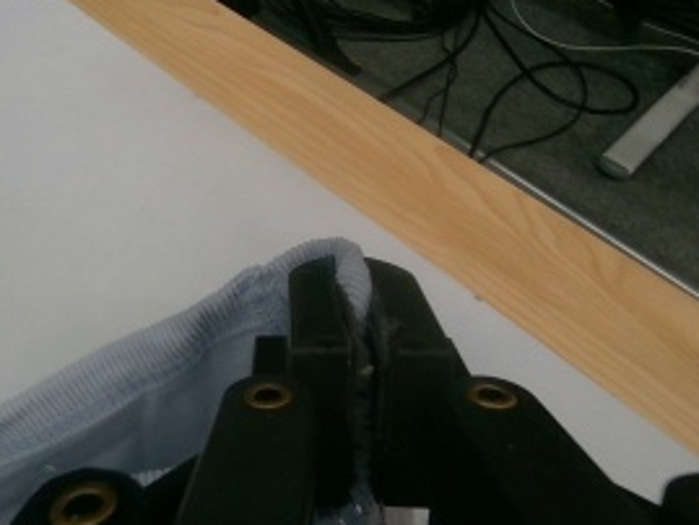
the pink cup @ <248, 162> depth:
no pink cup in this image
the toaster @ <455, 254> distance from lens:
no toaster visible
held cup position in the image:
held cup not found
